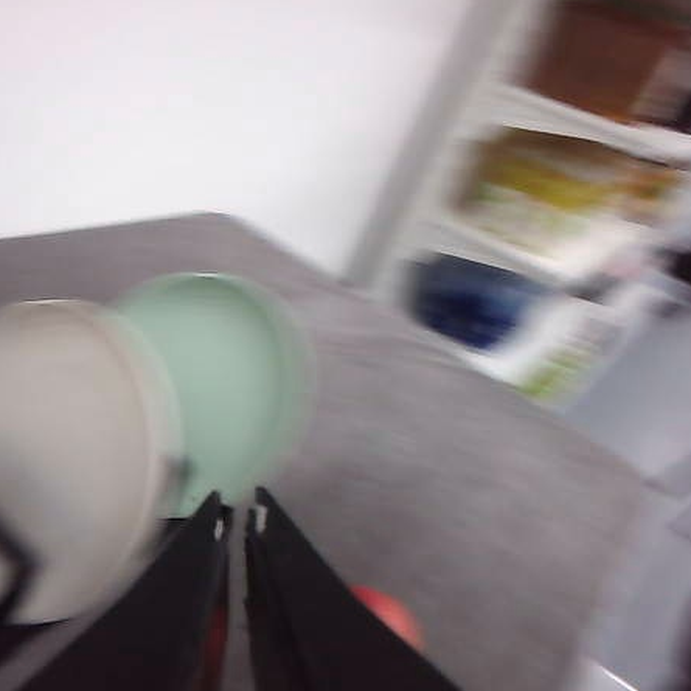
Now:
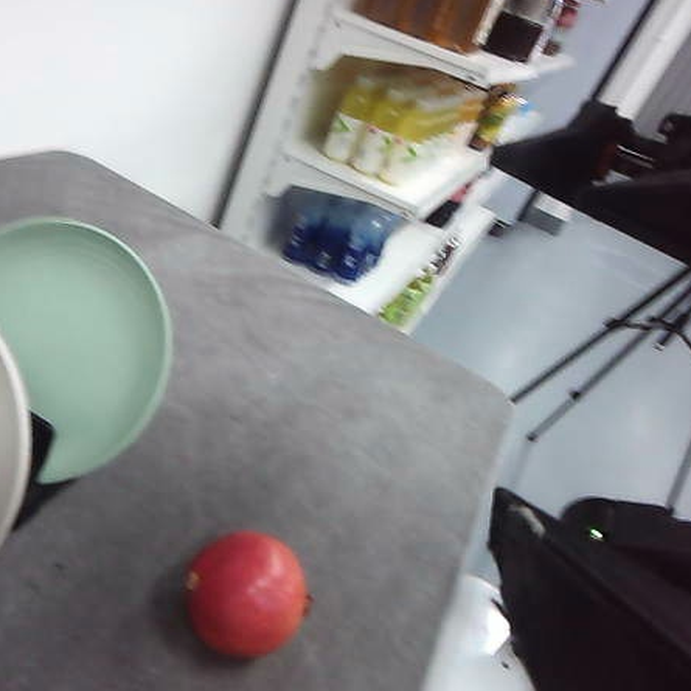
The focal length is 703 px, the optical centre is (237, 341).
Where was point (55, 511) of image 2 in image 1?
hidden
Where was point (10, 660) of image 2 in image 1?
hidden
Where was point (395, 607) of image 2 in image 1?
[508, 686]
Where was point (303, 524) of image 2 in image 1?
[419, 587]
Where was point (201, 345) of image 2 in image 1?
[331, 402]
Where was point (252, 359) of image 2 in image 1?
[380, 420]
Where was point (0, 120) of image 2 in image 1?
[167, 184]
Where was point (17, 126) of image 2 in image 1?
[181, 190]
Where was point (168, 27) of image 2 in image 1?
[325, 102]
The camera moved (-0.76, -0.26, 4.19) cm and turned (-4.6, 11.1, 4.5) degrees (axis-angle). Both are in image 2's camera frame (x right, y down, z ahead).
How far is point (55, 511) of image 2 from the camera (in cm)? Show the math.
Match in image 1: hidden, so can't triangulate
Estimated depth ~ 54.1 cm
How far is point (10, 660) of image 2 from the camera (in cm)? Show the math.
Match in image 1: hidden, so can't triangulate
Estimated depth ~ 43.3 cm
